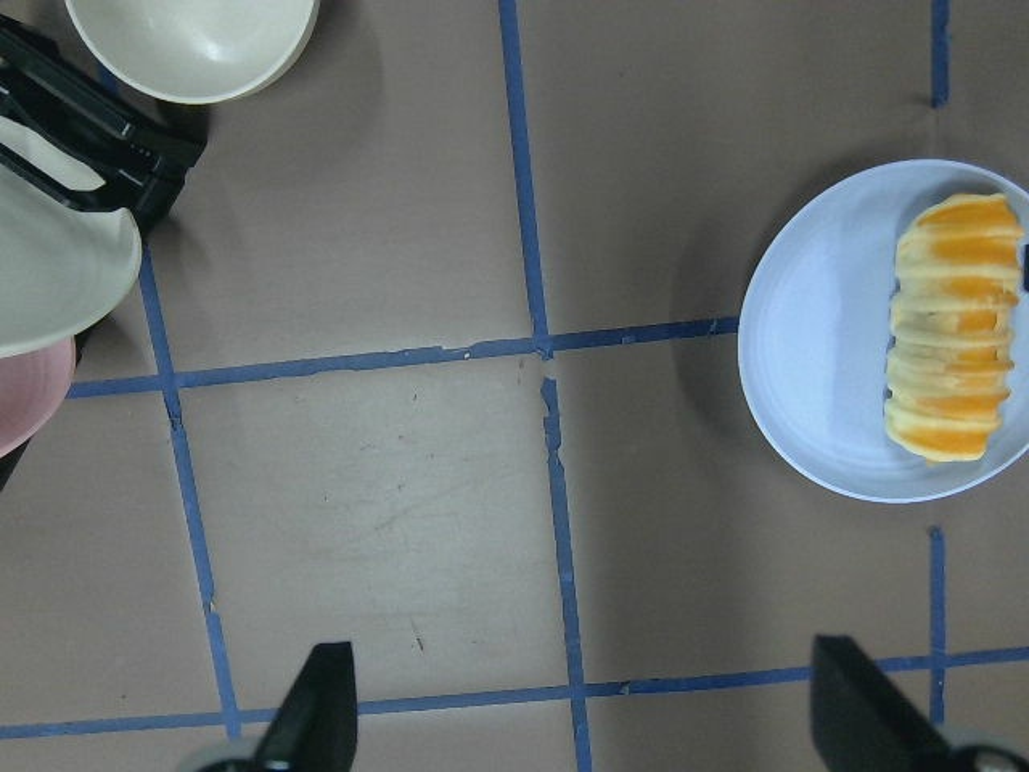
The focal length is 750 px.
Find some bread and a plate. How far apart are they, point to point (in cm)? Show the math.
Bread: at (955, 332), depth ≈ 42.1 cm
Plate: at (812, 354), depth ≈ 47.0 cm
Offset in the image plane ≈ 6.3 cm
Depth offset = 47.0 - 42.1 = 4.9 cm
Total distance = sqrt(offset in the image plane^2 + depth offset^2) = sqrt(6.3^2 + 4.9^2) = 8.0 cm
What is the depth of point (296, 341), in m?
0.48
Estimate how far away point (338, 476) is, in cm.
49.7
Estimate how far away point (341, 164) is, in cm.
45.5
